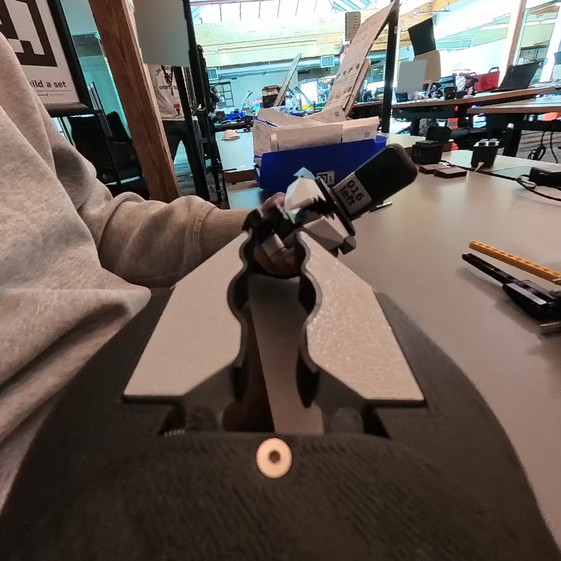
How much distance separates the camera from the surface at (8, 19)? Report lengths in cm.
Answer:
around 45.3 centimeters
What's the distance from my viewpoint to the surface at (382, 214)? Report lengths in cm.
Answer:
around 50.4 centimeters
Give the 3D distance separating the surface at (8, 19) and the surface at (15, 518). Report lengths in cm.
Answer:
around 76.1 centimeters
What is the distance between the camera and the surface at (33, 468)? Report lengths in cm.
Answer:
around 5.4 centimeters
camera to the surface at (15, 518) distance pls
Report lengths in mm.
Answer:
around 49 millimeters
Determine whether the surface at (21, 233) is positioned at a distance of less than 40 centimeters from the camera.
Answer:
yes
